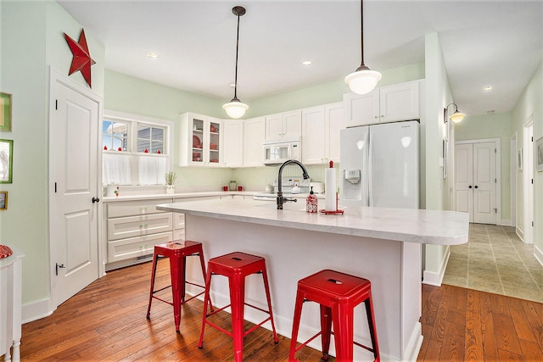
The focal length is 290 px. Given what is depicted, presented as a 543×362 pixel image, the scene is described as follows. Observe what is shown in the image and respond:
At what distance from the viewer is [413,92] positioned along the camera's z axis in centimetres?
341

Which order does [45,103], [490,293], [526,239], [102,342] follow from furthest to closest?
[526,239]
[490,293]
[45,103]
[102,342]

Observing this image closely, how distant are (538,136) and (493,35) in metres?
1.81

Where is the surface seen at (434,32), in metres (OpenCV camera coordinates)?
(1.73, -1.57, 3.10)

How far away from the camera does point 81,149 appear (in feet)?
9.83

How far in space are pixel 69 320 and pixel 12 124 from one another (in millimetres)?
1608

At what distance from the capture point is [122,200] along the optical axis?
12.1 ft

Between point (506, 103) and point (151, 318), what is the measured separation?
7.41 m

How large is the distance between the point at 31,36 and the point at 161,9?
3.52ft

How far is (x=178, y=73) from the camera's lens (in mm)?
4281

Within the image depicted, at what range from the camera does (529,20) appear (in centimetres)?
287

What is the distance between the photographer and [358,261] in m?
1.73

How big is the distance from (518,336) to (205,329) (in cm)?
228

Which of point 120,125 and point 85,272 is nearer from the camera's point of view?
point 85,272

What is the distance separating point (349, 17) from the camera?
2.82m

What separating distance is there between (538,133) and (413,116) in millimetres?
2138

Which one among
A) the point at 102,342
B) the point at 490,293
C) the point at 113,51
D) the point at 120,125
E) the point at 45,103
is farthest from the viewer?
the point at 120,125

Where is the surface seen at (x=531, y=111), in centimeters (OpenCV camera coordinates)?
(399, -107, 449)

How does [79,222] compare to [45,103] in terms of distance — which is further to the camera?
[79,222]

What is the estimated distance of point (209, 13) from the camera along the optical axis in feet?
9.08

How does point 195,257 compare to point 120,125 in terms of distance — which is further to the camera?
point 120,125

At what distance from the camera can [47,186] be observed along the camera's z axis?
2500mm

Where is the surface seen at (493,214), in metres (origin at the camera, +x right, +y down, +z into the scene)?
(5.37, 0.82, 7.08)
